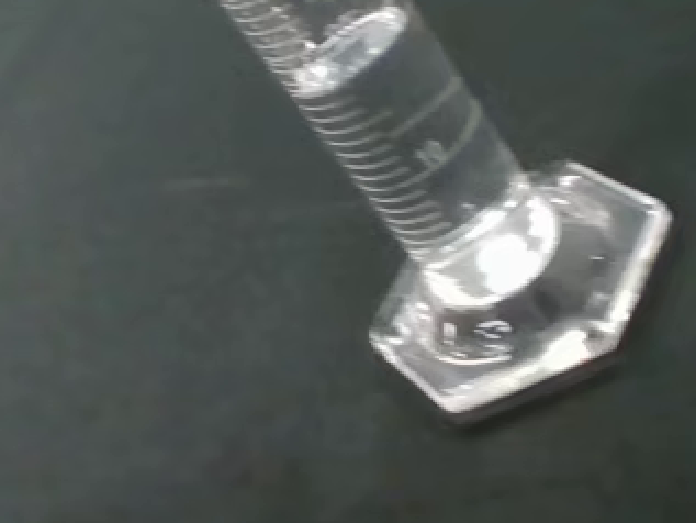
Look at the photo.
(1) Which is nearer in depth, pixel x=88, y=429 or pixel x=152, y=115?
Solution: Pixel x=88, y=429.
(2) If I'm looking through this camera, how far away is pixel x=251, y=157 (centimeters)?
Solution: 37.2 cm.
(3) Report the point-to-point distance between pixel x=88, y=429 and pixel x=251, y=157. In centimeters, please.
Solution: 9.3 cm.
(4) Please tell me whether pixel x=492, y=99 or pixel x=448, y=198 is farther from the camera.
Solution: Pixel x=492, y=99.
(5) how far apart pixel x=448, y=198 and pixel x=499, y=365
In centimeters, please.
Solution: 3.3 cm.
